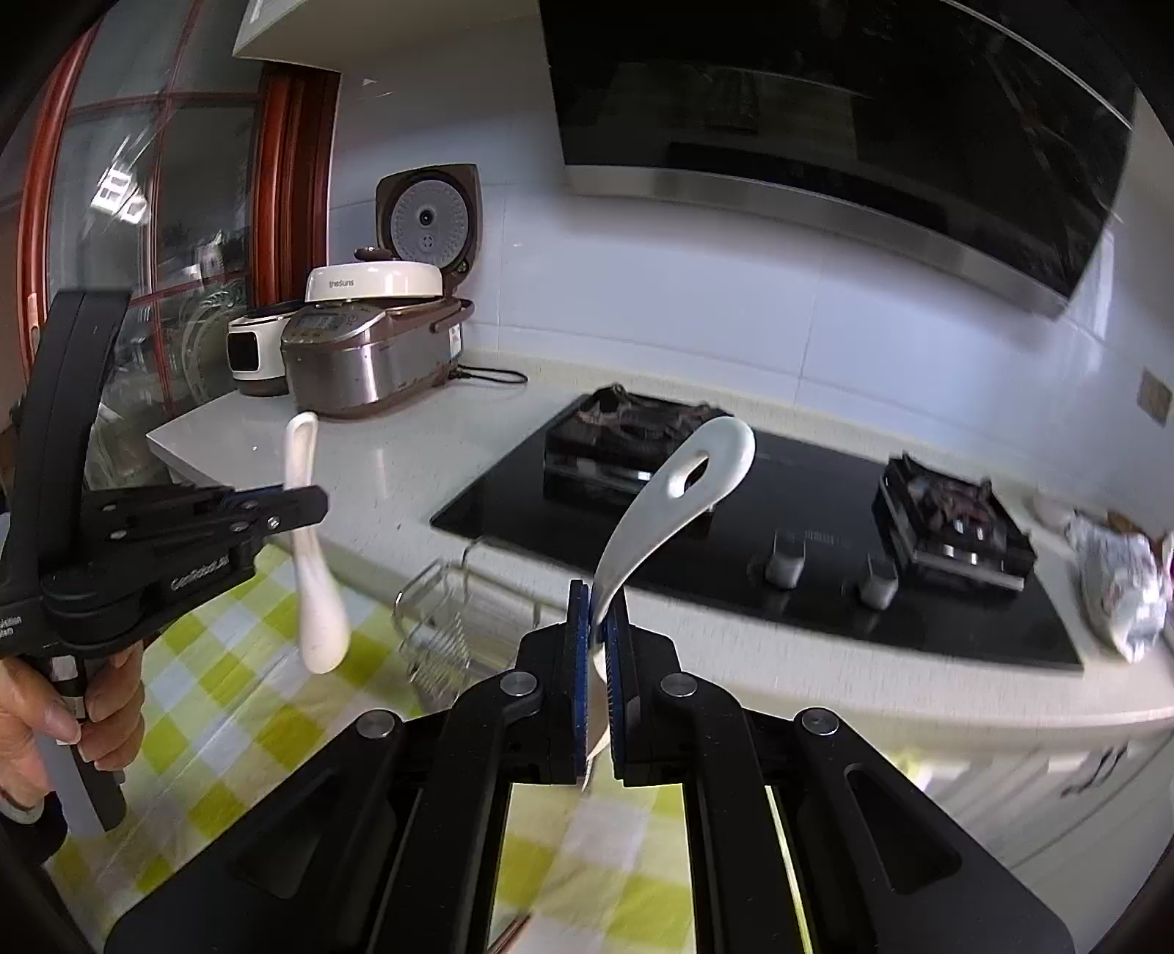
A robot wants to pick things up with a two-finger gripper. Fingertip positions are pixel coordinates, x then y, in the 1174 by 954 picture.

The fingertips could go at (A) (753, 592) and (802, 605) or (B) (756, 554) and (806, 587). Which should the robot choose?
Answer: B

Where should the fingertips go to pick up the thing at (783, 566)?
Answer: [[754, 564], [803, 578]]

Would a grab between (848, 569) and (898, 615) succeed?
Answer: Yes

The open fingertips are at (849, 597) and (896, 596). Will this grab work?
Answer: Yes

